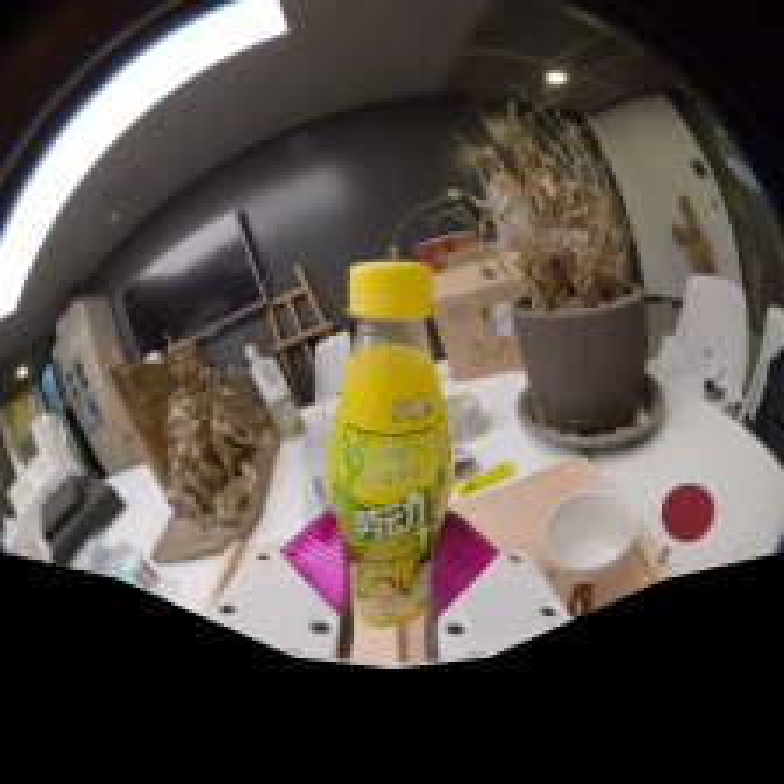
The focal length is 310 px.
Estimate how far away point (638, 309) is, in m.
0.292
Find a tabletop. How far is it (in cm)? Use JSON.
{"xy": [495, 442], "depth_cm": 49.2}
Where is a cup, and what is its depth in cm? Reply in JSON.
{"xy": [589, 540], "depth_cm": 23.8}
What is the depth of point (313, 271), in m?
2.220
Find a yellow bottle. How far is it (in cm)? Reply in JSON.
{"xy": [390, 449], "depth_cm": 9.8}
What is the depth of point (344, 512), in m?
0.108
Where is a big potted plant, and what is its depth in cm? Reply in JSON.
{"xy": [572, 253], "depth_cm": 34.6}
